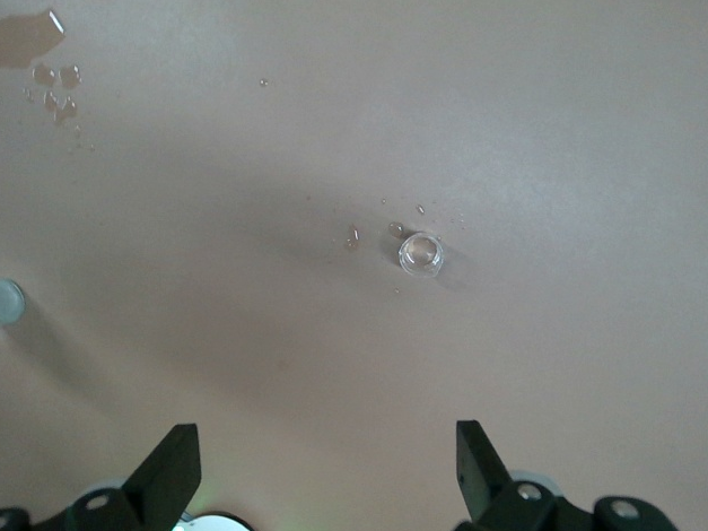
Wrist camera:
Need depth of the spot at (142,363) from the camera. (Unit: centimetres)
I'd estimate 65.8 cm.
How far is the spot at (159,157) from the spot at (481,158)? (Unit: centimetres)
Straight line: 42.5 cm.
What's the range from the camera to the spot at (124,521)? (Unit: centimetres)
Roughly 9.6 cm from the viewpoint.
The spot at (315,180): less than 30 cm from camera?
no
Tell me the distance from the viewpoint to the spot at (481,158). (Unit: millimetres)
Depth: 527 mm.
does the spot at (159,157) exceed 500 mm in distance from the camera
yes
